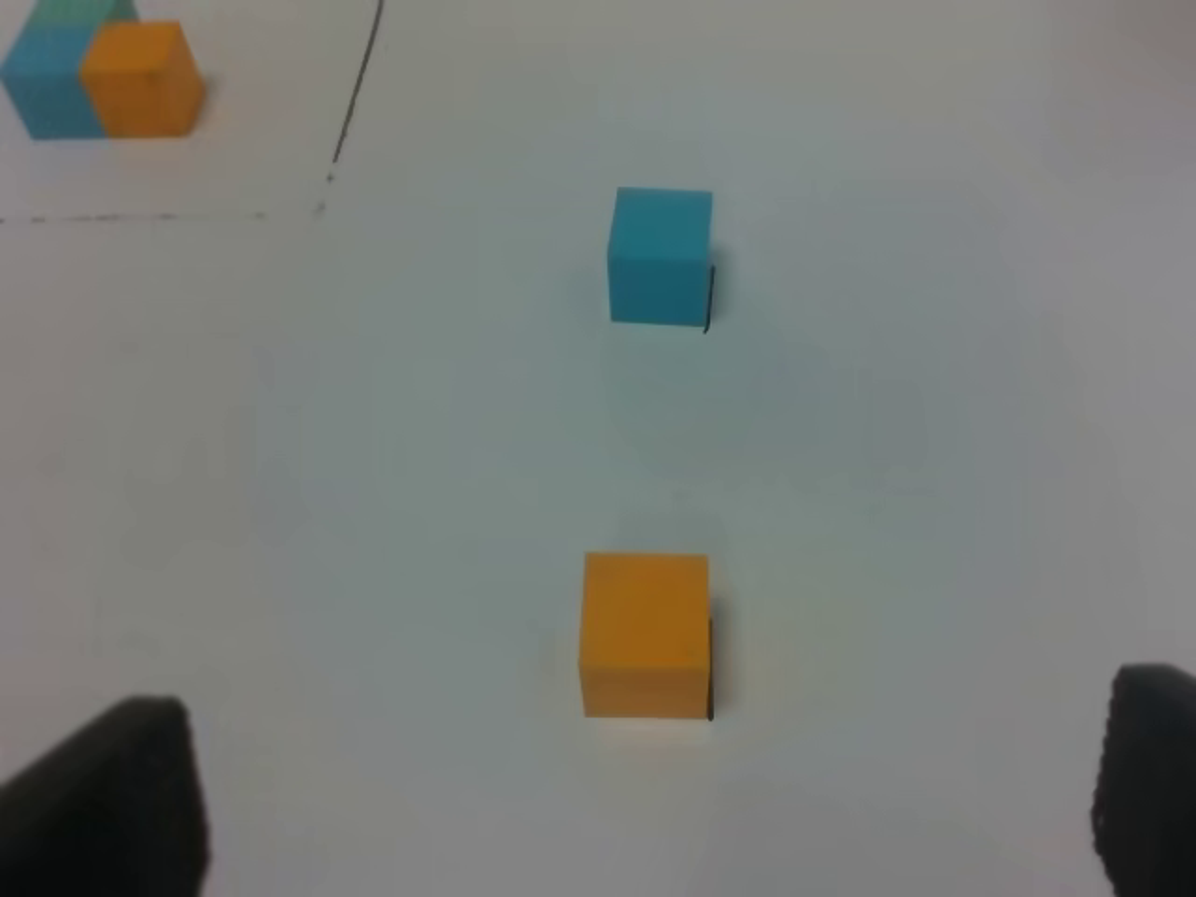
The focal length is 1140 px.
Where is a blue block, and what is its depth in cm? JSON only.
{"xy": [658, 255], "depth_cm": 46.4}
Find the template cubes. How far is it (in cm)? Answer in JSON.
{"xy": [103, 81], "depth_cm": 55.5}
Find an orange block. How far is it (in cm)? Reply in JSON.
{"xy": [647, 630], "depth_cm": 35.9}
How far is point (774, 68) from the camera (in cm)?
60.8
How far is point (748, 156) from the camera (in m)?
0.564
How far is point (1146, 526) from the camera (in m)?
0.423
